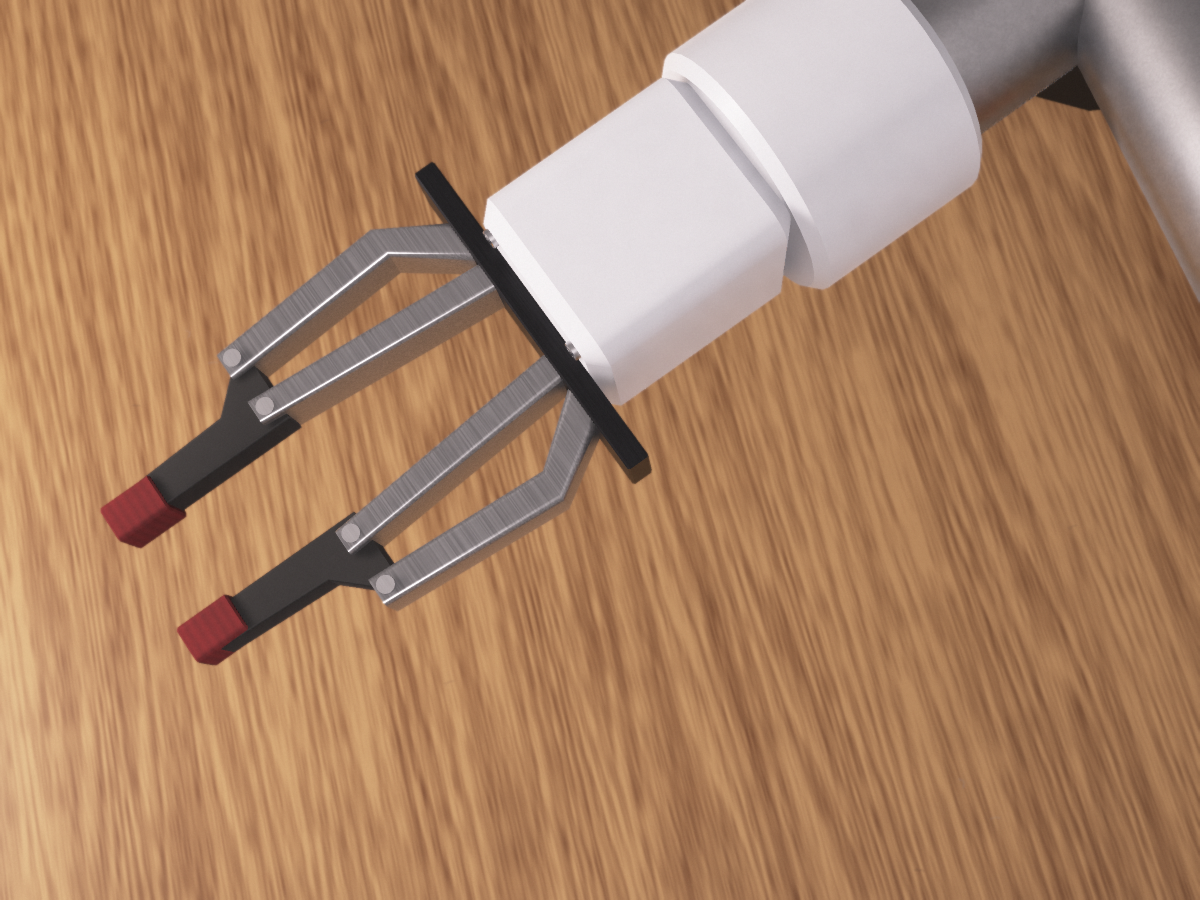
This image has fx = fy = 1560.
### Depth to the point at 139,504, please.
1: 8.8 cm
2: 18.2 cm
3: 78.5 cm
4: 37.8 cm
4

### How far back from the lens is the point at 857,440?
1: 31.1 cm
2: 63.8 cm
2

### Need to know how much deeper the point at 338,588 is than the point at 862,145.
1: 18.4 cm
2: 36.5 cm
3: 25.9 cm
3

